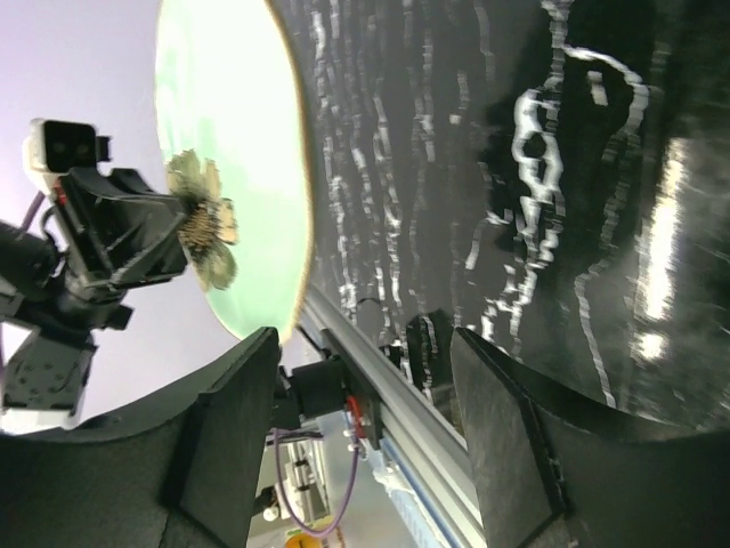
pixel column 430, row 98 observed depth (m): 0.25
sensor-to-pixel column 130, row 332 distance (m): 0.73
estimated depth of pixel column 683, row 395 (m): 0.14
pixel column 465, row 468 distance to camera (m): 0.30
